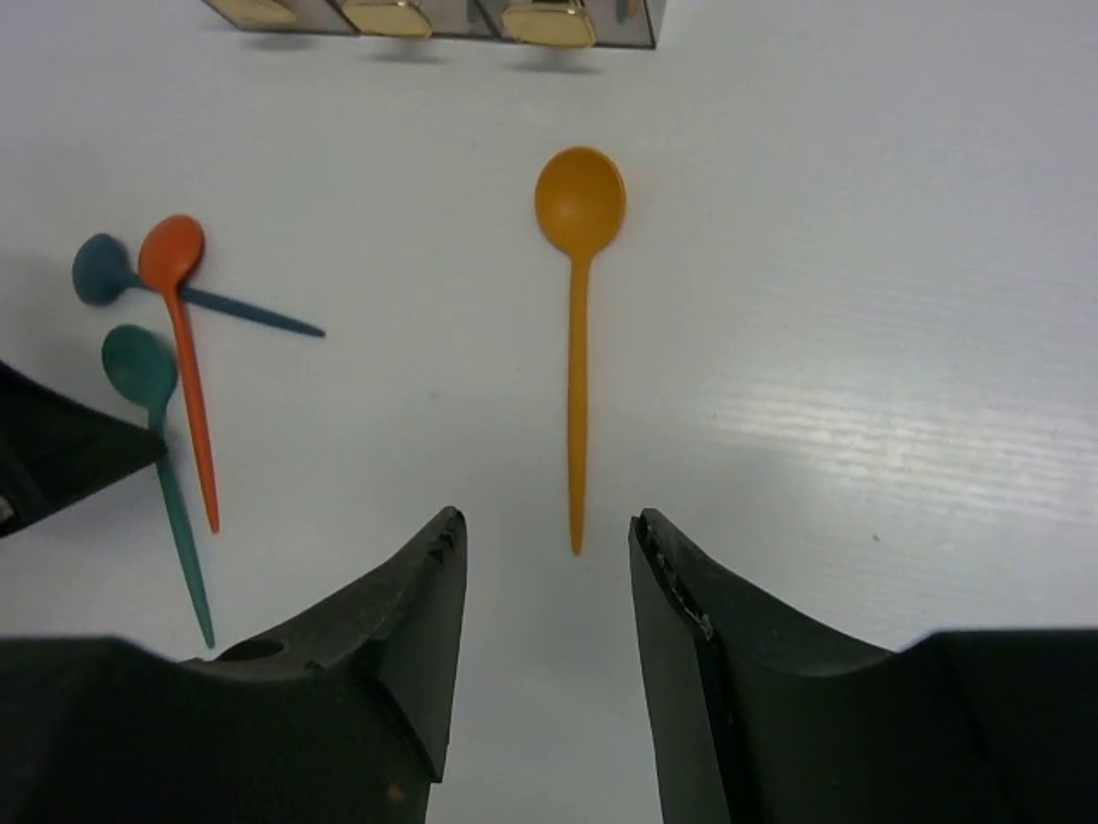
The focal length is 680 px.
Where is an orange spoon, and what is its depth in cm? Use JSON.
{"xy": [174, 248], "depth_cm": 36.1}
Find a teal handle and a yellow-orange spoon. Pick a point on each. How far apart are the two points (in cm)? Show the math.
Teal handle: pixel (174, 498), depth ≈ 35.6 cm
Yellow-orange spoon: pixel (580, 187), depth ≈ 29.6 cm
Offset across the image ≈ 25.8 cm
Depth offset = 35.6 - 29.6 = 6.0 cm
Distance = √(offset across the image² + depth offset²) = √(25.8² + 6.0²) = 26.5 cm
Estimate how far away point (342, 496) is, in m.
0.33
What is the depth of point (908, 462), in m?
0.26
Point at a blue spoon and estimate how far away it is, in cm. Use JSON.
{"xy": [105, 273], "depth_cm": 37.3}
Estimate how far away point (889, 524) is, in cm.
26.1
